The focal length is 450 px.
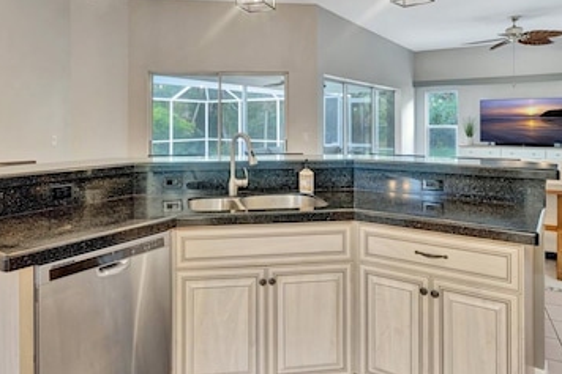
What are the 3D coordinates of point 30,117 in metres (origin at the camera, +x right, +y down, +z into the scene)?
(-2.21, -0.61, 3.71)

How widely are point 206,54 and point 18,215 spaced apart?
3553 millimetres

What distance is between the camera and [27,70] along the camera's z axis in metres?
3.64

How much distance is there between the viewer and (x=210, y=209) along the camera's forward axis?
7.74 feet

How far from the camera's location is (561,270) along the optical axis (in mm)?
3992

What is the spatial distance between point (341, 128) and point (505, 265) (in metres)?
4.57

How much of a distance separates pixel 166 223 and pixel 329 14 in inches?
175

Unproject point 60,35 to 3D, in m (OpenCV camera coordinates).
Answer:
(-2.15, -1.48, 4.04)

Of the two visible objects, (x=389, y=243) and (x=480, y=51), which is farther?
(x=480, y=51)

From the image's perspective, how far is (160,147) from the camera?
514 cm

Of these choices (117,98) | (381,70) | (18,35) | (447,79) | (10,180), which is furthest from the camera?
(447,79)

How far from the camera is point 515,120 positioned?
820 cm

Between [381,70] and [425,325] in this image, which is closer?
[425,325]

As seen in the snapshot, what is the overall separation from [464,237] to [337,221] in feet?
1.72

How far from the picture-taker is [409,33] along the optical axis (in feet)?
23.0

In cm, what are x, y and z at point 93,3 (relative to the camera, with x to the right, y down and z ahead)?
(-197, -193, 435)

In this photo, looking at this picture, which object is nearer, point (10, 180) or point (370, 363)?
point (10, 180)

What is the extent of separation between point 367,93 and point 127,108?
3791 millimetres

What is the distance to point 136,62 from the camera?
483cm

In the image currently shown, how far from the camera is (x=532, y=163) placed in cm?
240

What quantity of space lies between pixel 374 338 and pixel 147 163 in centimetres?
146

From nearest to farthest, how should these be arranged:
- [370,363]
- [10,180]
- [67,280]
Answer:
[67,280] → [10,180] → [370,363]

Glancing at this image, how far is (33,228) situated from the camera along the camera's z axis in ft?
5.58
